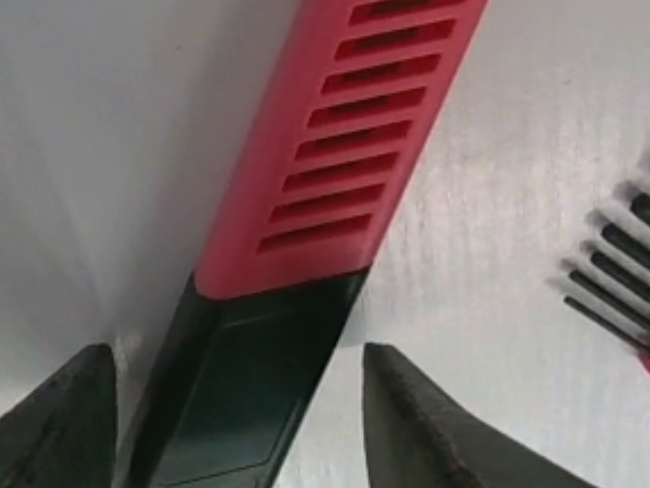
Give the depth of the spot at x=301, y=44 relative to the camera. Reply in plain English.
In camera coordinates, the spot at x=301, y=44 has a depth of 12.1 centimeters.
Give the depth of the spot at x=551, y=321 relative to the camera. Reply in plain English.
In camera coordinates, the spot at x=551, y=321 has a depth of 16.5 centimeters.
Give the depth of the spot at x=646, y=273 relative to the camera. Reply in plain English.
In camera coordinates, the spot at x=646, y=273 has a depth of 16.3 centimeters.
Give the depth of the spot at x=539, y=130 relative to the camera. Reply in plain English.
In camera coordinates, the spot at x=539, y=130 has a depth of 14.8 centimeters.
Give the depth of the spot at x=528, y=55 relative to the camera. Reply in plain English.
In camera coordinates, the spot at x=528, y=55 has a depth of 14.1 centimeters.
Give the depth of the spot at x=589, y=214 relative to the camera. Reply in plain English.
In camera coordinates, the spot at x=589, y=214 has a depth of 15.7 centimeters.
